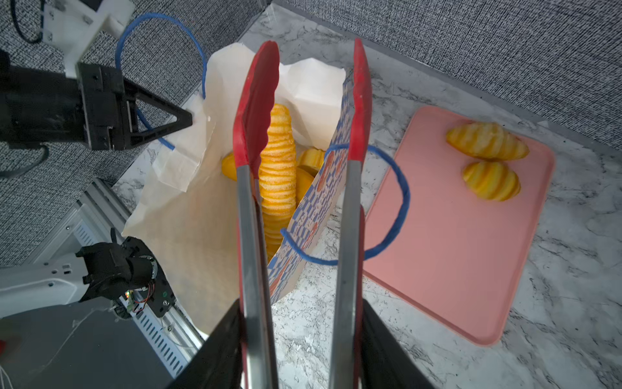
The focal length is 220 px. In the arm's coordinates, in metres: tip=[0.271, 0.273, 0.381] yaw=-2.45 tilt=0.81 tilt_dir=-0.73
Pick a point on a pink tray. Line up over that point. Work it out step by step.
Pink tray: pixel (454, 252)
Spot straight below the gripper: (328, 277)
Gap right in the image ≈ 0.238 m
Gap up in the image ≈ 0.042 m
Image right, in the arm's axes = (cos(yaw), sin(yaw)) = (cos(-2.45), sin(-2.45)) = (-0.770, -0.638)
Image up, in the arm's axes = (-sin(yaw), cos(yaw)) = (0.638, -0.770)
Move = gap right × image right + gap up × image up = 0.238 × (-0.770, -0.638) + 0.042 × (0.638, -0.770) = (-0.156, -0.184) m
Goal = tip + move = (0.271, 0.273) + (-0.156, -0.184) = (0.115, 0.089) m
Distance to move = √((-0.156)² + (-0.184)²) = 0.241 m
Lined up before the move (within 0.02 m)? 0.241 ≥ 0.02, so no
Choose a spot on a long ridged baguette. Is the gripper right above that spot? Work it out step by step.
Long ridged baguette: pixel (278, 169)
Spot straight below the gripper: (328, 277)
Gap right in the image ≈ -0.060 m
Gap up in the image ≈ 0.143 m
Image right, in the arm's axes = (cos(yaw), sin(yaw)) = (cos(-2.45), sin(-2.45)) = (-0.770, -0.638)
Image up, in the arm's axes = (-sin(yaw), cos(yaw)) = (0.638, -0.770)
Move = gap right × image right + gap up × image up = -0.060 × (-0.770, -0.638) + 0.143 × (0.638, -0.770) = (0.137, -0.072) m
Goal = tip + move = (0.271, 0.273) + (0.137, -0.072) = (0.408, 0.201) m
Distance to move = √(0.137² + (-0.072)²) = 0.155 m
Lined up (within 0.02 m)? 0.155 ≥ 0.02, so no
